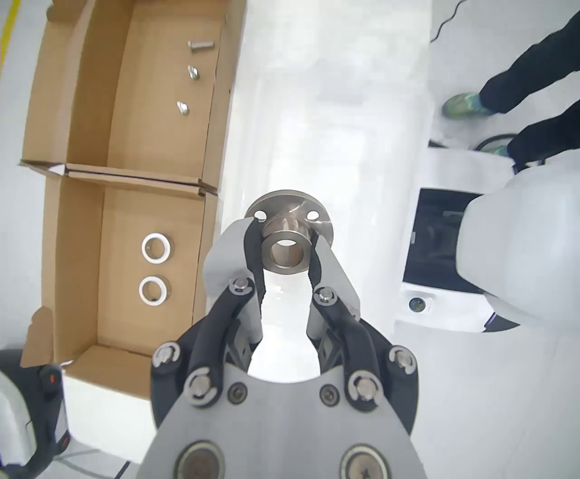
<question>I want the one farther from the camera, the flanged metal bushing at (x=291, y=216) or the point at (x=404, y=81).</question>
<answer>The point at (x=404, y=81)</answer>
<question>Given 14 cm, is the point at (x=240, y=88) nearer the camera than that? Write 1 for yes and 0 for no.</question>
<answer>0</answer>
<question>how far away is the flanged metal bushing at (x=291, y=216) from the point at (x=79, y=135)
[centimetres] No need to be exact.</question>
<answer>Around 40 cm</answer>
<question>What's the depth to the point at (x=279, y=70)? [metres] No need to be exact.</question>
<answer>Around 0.33 m</answer>
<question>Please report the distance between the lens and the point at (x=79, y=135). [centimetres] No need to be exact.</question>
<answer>Around 31 cm</answer>
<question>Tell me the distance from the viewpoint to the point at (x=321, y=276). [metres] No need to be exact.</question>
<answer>Around 0.10 m</answer>
